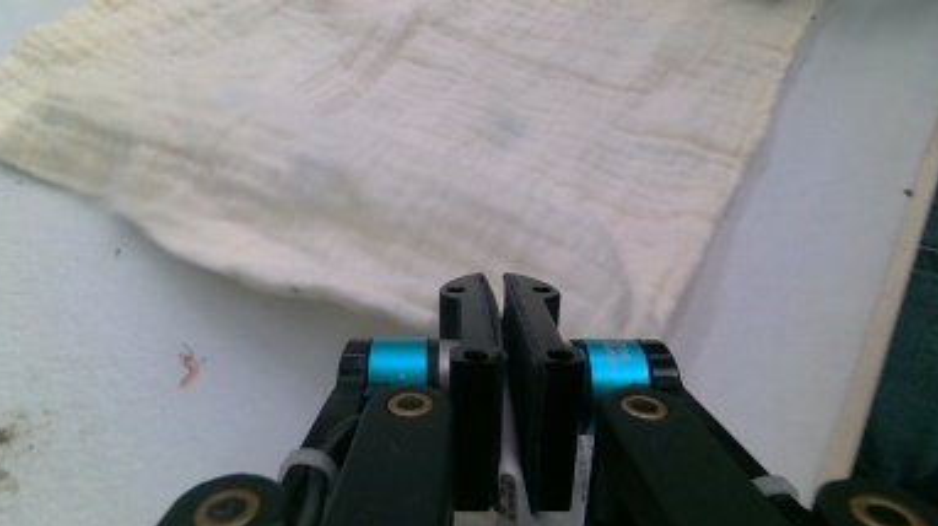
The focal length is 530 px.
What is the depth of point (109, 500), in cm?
12.6
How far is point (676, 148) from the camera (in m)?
0.189
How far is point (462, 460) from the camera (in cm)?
8.2
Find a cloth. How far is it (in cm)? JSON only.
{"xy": [359, 151], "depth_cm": 17.2}
